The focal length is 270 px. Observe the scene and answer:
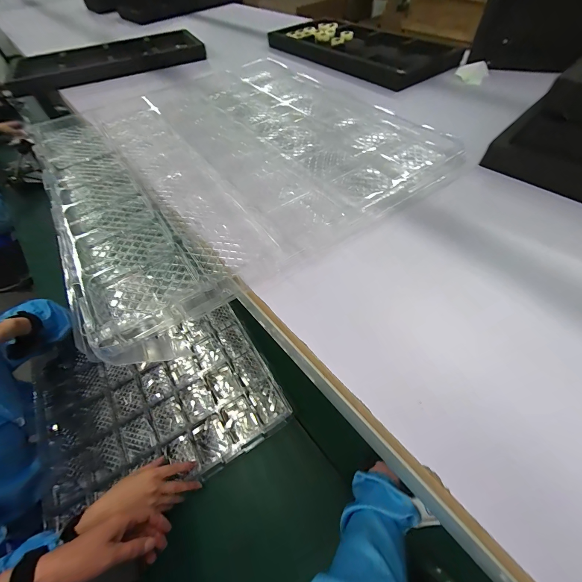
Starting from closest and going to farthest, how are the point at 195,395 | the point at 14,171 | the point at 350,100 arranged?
the point at 350,100 → the point at 195,395 → the point at 14,171

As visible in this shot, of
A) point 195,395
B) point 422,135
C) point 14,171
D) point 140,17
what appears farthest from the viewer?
point 14,171

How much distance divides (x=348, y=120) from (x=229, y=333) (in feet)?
1.846

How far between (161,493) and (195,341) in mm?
341

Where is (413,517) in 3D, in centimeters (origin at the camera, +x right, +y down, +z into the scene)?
(17.0, 31.4, 38.0)

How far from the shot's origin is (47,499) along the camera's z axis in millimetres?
568

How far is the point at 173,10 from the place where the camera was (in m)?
1.036

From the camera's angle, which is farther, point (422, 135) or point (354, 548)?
point (422, 135)

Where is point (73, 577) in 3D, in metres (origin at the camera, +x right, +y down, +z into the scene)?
(-0.253, 0.334, 0.319)

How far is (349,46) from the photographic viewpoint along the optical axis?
72.3 cm

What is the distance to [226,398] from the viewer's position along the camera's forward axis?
645 mm

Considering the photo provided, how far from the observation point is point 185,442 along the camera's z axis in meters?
0.601

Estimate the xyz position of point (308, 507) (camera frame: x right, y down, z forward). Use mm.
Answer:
(35, 436, 552)

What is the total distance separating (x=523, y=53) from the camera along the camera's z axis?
593mm

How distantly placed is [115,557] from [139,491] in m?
0.135

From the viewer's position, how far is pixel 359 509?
386mm

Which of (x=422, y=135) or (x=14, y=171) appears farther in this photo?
(x=14, y=171)

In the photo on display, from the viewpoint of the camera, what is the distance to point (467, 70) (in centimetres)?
60.0

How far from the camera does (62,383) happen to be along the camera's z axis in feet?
2.288

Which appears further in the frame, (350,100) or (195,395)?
(195,395)

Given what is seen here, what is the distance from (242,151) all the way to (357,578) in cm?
55.4

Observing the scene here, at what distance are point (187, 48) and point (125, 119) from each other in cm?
40.6

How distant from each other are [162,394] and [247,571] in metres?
0.389
